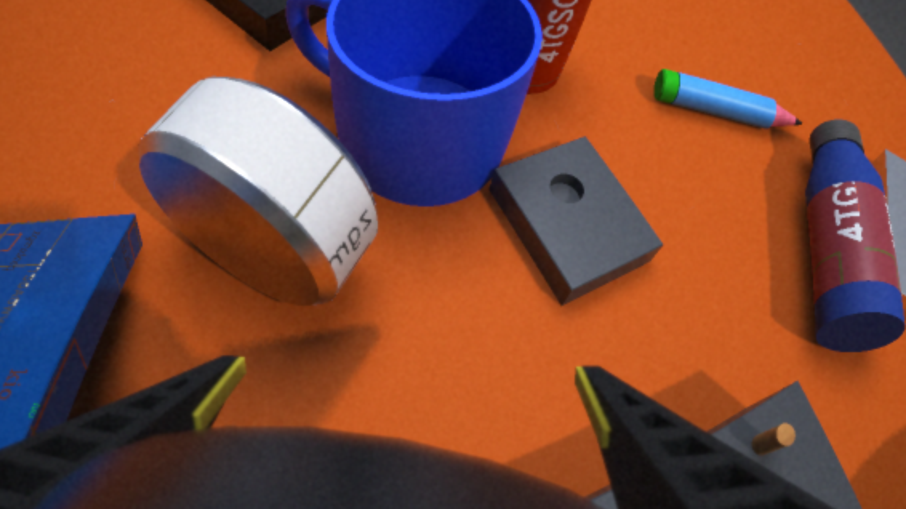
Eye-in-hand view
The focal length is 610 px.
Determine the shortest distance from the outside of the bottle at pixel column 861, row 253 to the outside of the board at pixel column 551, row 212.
roughly 78 millimeters
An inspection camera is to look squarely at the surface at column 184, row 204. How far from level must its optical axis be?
roughly 0 deg
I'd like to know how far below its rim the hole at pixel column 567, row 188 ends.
roughly 7 millimeters
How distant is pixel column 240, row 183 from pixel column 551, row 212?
roughly 130 millimeters
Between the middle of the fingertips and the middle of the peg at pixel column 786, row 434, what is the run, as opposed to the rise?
roughly 121 millimeters
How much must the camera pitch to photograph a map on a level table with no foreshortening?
roughly 28 deg
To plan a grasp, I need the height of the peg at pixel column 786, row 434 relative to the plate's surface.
roughly 16 millimeters
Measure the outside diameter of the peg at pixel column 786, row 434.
roughly 8 millimeters
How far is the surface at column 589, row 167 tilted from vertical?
roughly 90 deg
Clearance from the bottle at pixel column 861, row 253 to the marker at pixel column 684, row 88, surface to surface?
roughly 15 millimeters
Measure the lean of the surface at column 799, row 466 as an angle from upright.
roughly 90 deg
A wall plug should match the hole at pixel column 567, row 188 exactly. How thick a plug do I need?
roughly 15 millimeters
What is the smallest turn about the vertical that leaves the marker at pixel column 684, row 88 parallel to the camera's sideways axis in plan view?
roughly 9 deg
